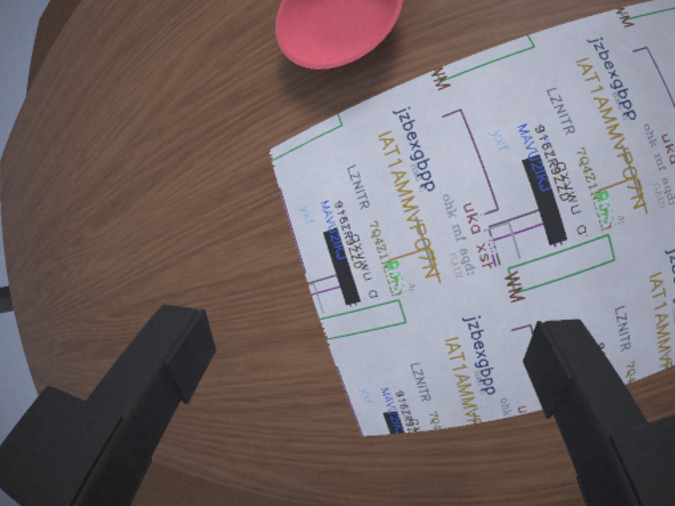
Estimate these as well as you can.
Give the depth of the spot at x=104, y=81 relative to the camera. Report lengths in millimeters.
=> 339
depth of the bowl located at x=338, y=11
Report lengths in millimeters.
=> 191
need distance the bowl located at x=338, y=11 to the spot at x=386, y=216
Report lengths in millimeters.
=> 141
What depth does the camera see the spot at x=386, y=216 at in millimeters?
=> 198
